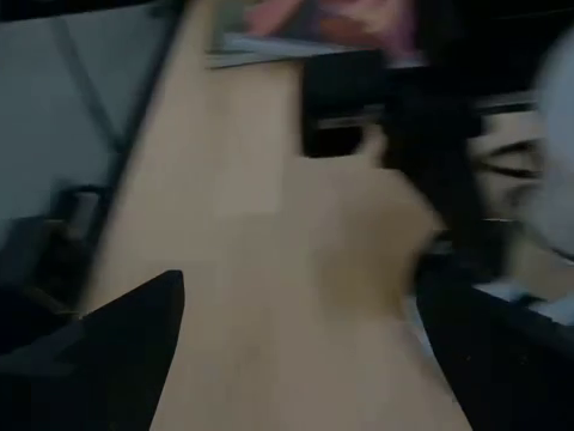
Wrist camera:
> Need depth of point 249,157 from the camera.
11.5 in
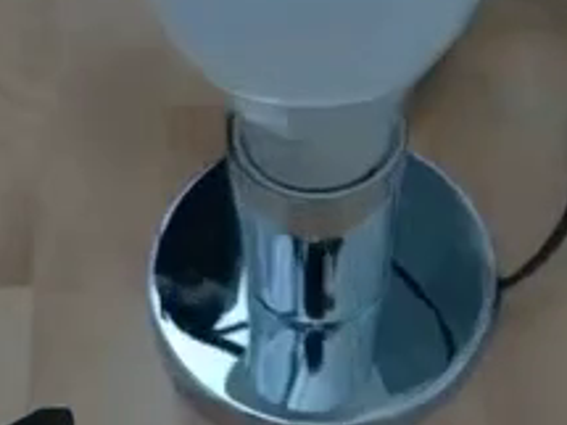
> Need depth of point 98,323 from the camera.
10.0 in
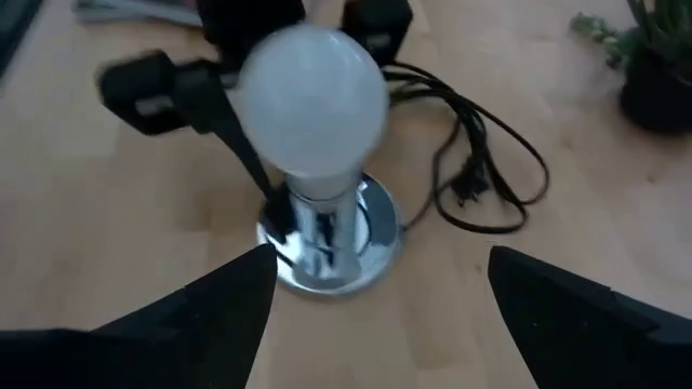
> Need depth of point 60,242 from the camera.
9.7 in
